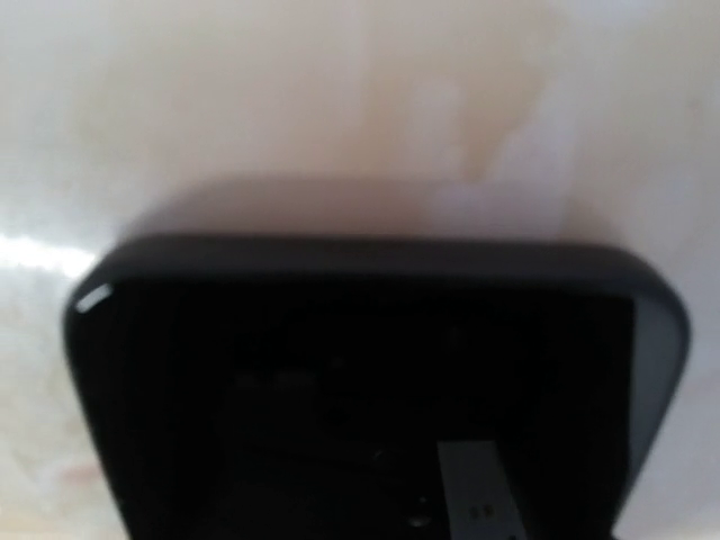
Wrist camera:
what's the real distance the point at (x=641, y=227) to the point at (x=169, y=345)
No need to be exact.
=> 57 mm
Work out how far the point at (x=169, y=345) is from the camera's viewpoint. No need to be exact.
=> 64 mm
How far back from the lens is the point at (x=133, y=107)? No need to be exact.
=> 57 mm
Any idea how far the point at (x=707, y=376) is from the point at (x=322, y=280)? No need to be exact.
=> 59 mm
